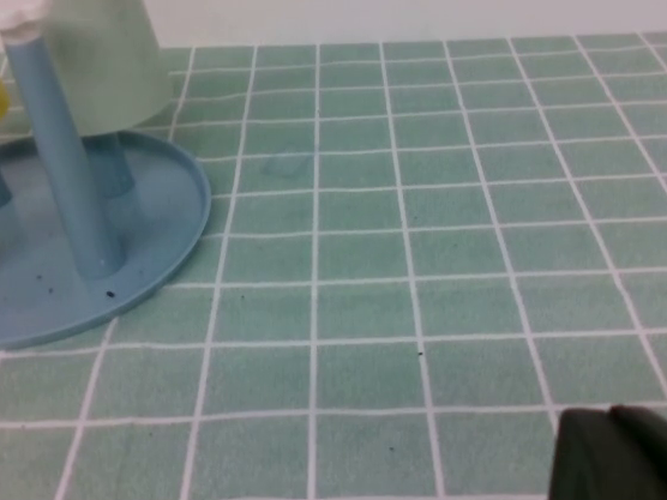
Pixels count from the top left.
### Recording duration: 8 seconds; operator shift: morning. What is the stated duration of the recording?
The stated duration of the recording is 8 seconds.

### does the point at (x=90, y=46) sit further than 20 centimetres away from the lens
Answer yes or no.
Yes

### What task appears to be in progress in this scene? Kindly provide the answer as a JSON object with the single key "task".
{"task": "possibly placing cups on a rack with pegs or removing them from it"}

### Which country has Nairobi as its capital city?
Kenya

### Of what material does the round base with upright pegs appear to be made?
Apparently plastic

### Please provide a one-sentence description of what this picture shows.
The picture shows a green surface with a grid of white lines, a round blue base with upright pegs and a pale cup-like object at the left, and part of a dark object in the lower right corner.

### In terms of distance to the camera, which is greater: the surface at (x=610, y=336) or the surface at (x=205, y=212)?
The surface at (x=205, y=212)

